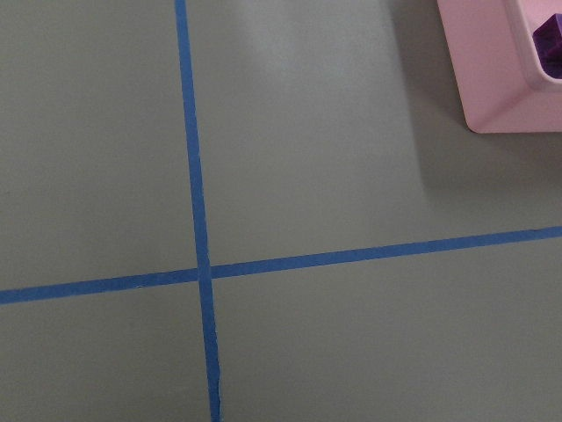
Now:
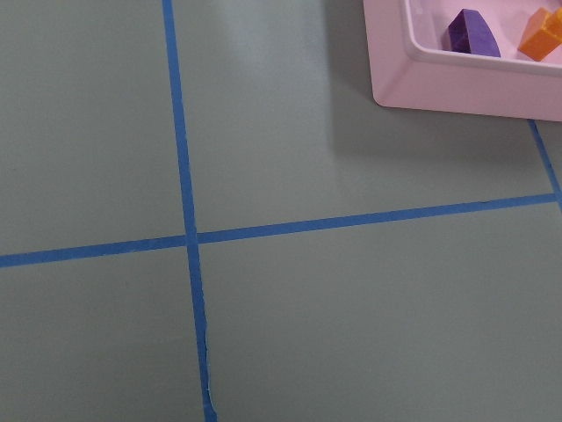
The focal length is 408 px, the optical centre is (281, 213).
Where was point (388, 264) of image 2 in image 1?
[427, 302]
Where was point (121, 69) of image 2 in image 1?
[128, 77]
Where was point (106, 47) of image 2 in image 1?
[112, 52]
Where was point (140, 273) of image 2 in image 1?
[145, 313]
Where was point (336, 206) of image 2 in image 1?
[368, 234]
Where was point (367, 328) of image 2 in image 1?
[403, 378]
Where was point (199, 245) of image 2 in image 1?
[213, 280]
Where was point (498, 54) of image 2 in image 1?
out of view
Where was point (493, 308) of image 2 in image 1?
[547, 354]
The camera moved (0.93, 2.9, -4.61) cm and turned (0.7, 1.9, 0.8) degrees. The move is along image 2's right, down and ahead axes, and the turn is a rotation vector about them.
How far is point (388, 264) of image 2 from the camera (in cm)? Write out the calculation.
In image 1: (427, 302)
Lens distortion: small
With the camera's turn undone = (427, 302) rotated by (-0.7, -1.9, -0.8) degrees = (414, 304)
Parallax in y = 304 - 264 = 40 px
Pixels from centre = 304 - 213 = 91 px
Depth = (focal length × move down - pixels from centre × move ahead) / parallax = (408 × 2.9 - 91 × (-4.61)) / 40 = (1183.2 - (-419.51)) / 40 = 1602.71 / 40 = 40.1 cm
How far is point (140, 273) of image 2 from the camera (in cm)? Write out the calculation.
In image 1: (145, 313)
Lens distortion: small
With the camera's turn undone = (145, 313) rotated by (-0.7, -1.9, -0.8) degrees = (131, 322)
Parallax in y = 322 - 273 = 49 px
Pixels from centre = 322 - 213 = 109 px
Depth = (focal length × move down - pixels from centre × move ahead) / parallax = (408 × 2.9 - 109 × (-4.61)) / 49 = (1183.2 - (-502.49)) / 49 = 1685.69 / 49 = 34.4 cm
